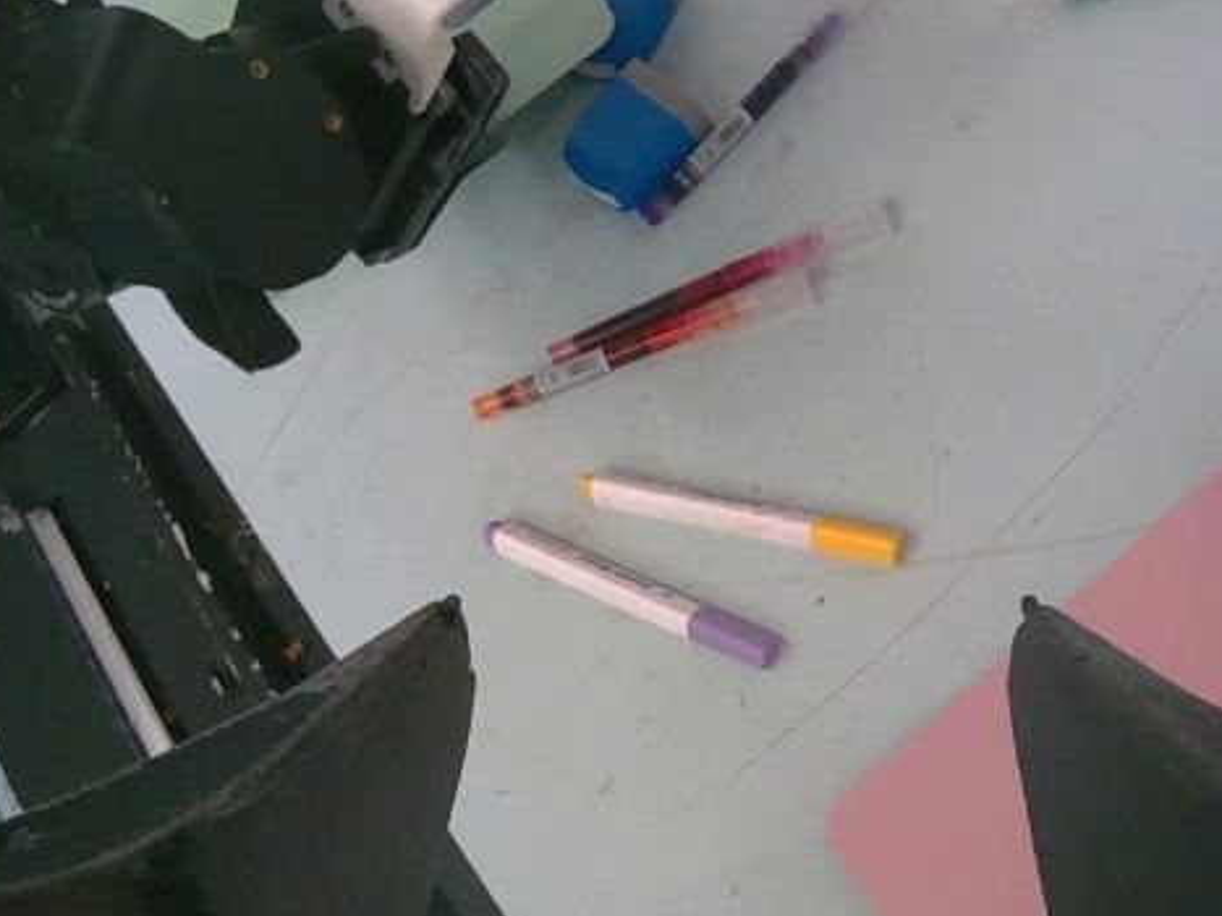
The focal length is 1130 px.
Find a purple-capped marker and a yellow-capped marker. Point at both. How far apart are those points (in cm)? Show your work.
Purple-capped marker: pixel (713, 629), depth ≈ 39.4 cm
Yellow-capped marker: pixel (836, 537), depth ≈ 39.0 cm
Offset across the image ≈ 5.3 cm
Depth offset = 39.4 - 39.0 = 0.4 cm
Distance = √(offset across the image² + depth offset²) = √(5.3² + 0.4²) = 5.3 cm
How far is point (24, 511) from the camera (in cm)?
50.8
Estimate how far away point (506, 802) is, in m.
0.409
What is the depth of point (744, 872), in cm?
37.8
